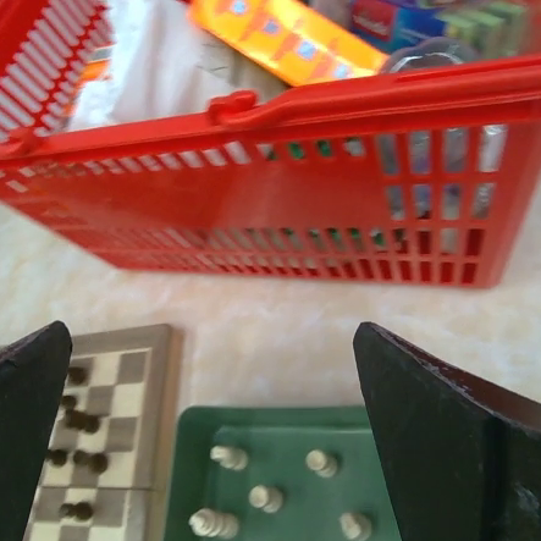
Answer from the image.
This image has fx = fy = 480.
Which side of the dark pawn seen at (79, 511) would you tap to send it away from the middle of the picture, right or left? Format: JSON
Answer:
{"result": "right"}
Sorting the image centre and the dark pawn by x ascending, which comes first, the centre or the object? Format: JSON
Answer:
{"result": "the object"}
